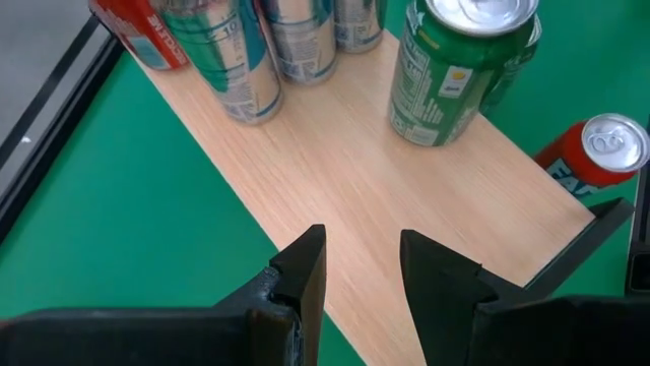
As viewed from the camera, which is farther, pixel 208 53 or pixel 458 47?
pixel 208 53

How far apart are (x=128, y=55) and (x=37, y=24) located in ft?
5.435

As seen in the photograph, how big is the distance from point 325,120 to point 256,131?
5.9 centimetres

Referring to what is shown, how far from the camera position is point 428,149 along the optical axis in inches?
10.37

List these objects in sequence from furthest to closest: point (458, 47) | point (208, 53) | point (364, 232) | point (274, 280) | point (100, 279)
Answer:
point (100, 279) > point (364, 232) > point (208, 53) > point (458, 47) > point (274, 280)

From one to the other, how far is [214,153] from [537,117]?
398 millimetres

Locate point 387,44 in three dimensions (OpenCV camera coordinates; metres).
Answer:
(0.054, -0.128, 0.295)

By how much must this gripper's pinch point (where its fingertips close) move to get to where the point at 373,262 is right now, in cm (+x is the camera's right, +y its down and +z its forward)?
(2.3, 3.7, 13.1)

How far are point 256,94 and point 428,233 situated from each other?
0.536ft

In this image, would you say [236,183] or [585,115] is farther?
[585,115]

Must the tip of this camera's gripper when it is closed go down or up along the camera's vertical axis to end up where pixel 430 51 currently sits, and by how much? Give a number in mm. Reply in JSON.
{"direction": "up", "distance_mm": 90}

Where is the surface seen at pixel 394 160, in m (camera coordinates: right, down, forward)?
(0.053, -0.021, 0.263)

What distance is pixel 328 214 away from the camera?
253 mm

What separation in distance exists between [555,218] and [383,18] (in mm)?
206

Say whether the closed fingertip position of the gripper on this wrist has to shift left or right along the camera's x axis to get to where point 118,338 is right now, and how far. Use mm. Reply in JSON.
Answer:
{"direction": "left", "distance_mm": 33}

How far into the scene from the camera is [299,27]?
8.67 inches

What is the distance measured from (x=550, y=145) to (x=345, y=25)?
0.239 m

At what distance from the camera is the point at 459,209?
248 millimetres

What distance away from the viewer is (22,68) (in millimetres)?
1512

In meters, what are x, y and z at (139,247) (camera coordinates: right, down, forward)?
(-0.231, 0.075, 0.400)

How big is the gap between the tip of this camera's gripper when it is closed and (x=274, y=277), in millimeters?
45

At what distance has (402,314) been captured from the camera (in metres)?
0.227

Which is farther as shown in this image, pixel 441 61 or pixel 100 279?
pixel 100 279

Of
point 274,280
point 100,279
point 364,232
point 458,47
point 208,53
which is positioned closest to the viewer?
point 274,280

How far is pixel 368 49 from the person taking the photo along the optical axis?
29.1 cm

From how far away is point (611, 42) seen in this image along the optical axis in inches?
17.41

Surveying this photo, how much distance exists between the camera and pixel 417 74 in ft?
0.629
